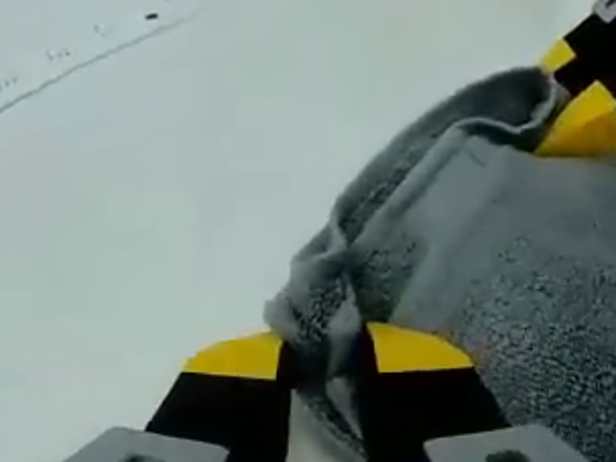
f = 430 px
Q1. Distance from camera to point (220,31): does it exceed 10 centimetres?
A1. yes

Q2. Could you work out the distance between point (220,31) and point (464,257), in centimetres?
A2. ~21.8 centimetres

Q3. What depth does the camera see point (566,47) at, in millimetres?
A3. ~170 millimetres

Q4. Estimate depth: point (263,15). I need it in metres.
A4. ~0.274 metres

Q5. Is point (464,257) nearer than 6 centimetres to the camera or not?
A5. no

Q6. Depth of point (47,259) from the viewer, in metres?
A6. ~0.157 metres

